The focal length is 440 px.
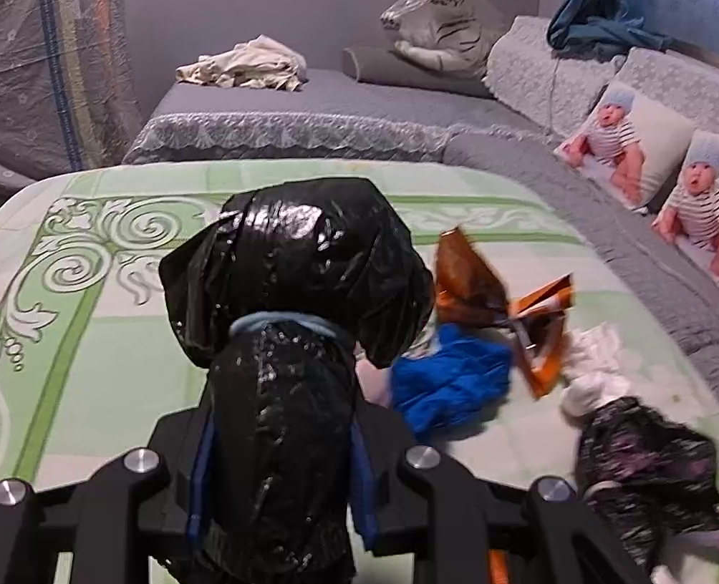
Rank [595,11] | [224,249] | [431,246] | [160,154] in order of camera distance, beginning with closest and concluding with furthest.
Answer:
1. [224,249]
2. [431,246]
3. [160,154]
4. [595,11]

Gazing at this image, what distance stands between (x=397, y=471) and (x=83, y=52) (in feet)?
5.95

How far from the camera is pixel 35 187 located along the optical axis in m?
0.44

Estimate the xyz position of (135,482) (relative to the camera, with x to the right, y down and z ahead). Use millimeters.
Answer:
(-38, 35, 65)

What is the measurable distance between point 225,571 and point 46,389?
23.0 centimetres

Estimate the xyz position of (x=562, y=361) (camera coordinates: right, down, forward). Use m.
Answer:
(0.161, 0.055, 0.318)

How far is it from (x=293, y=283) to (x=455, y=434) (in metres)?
0.21

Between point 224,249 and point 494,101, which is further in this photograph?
point 494,101

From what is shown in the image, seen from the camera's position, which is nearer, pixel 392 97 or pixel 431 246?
pixel 431 246

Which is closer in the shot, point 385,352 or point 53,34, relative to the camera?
point 385,352

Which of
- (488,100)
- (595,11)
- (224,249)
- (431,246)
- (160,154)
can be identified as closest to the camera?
(224,249)

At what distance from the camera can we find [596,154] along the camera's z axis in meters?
1.17

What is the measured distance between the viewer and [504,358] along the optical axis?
0.30 m

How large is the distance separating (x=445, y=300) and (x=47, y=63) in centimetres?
173.6

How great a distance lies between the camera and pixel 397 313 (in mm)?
115

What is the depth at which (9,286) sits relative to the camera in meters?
0.30

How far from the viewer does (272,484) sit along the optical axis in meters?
0.09

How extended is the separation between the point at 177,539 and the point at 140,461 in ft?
0.06

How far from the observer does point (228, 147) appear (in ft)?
3.92

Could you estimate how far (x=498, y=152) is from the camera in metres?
1.20

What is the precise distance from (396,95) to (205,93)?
774 millimetres

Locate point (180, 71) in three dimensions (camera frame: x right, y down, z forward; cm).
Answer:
(-68.3, -88.0, 148.8)

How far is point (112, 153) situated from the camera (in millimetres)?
1528
